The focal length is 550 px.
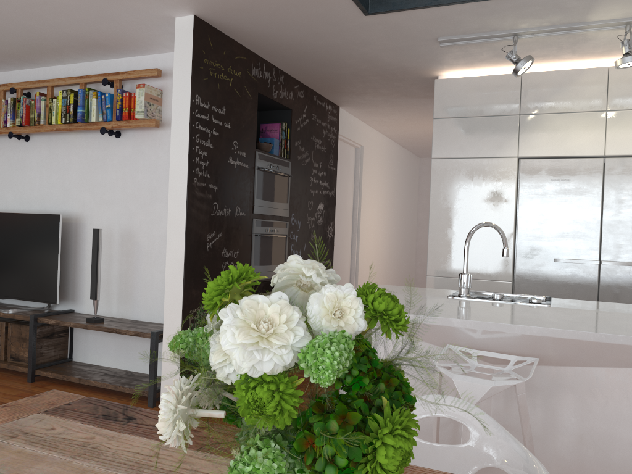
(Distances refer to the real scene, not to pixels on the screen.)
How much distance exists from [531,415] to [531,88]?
2587mm

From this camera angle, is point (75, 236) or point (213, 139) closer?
point (213, 139)

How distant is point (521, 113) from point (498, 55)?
1.53 ft

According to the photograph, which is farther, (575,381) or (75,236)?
(75,236)

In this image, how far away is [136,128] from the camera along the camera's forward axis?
13.3 ft

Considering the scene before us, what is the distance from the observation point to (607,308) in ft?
8.65

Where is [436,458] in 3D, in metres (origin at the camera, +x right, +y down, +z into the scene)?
(0.36, 0.67, 1.66)

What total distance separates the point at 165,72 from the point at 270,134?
0.94 metres

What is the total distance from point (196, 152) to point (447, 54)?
1.89m

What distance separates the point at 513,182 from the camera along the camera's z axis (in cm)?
402

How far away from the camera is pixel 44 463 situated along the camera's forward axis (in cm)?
107

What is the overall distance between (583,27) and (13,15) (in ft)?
11.5

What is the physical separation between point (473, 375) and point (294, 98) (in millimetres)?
2999

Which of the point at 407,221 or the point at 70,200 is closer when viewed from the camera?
the point at 70,200

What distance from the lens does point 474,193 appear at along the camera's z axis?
13.5 feet

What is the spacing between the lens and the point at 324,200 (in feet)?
17.4

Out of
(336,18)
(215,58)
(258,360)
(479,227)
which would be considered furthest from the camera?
(215,58)

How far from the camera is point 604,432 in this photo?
2140 millimetres

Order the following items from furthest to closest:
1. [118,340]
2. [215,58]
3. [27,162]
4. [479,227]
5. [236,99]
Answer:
1. [27,162]
2. [118,340]
3. [236,99]
4. [215,58]
5. [479,227]

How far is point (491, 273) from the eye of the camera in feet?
13.4

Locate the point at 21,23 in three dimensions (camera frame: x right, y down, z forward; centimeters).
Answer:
(-193, -140, 359)

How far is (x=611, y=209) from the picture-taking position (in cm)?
377

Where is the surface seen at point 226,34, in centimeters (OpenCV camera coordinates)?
(-59, -135, 365)
